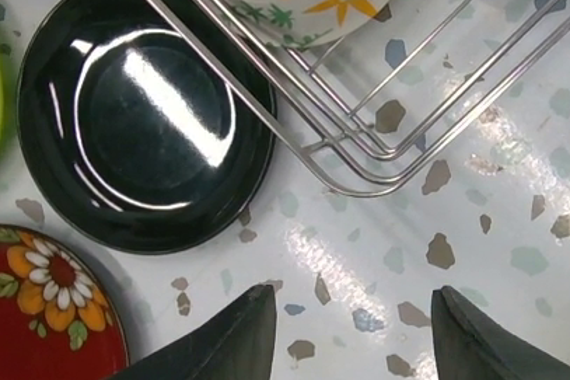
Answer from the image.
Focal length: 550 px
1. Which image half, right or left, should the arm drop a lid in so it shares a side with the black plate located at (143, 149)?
Left.
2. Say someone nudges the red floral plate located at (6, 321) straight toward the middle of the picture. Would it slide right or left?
Right.
